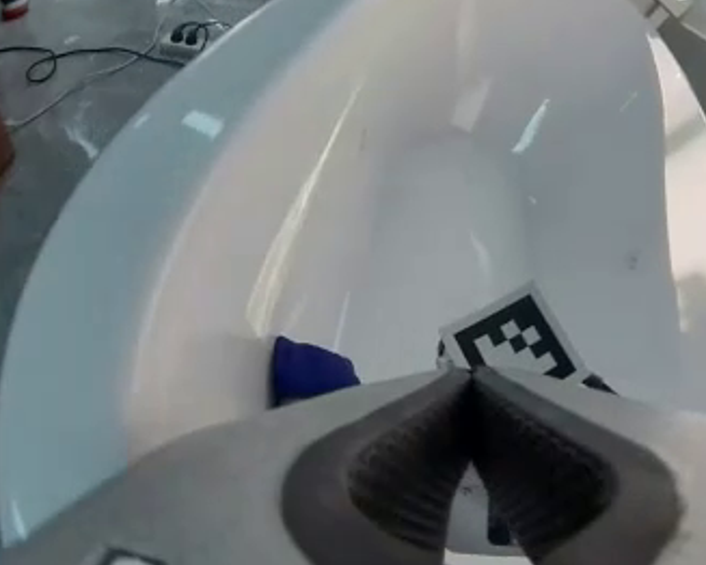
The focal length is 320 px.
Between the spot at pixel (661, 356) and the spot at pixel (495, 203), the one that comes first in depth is the spot at pixel (661, 356).
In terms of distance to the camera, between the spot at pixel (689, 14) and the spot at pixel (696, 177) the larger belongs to the spot at pixel (689, 14).
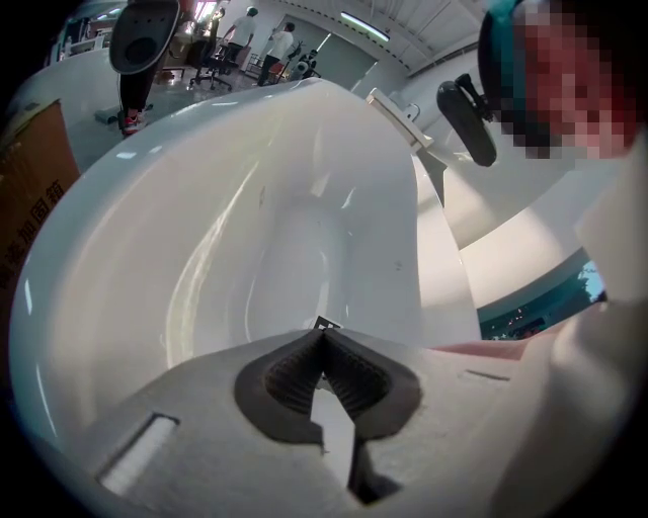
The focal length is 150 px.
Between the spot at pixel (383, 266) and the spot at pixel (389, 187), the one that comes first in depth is the spot at pixel (383, 266).
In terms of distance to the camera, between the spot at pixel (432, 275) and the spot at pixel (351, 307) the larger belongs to the spot at pixel (351, 307).
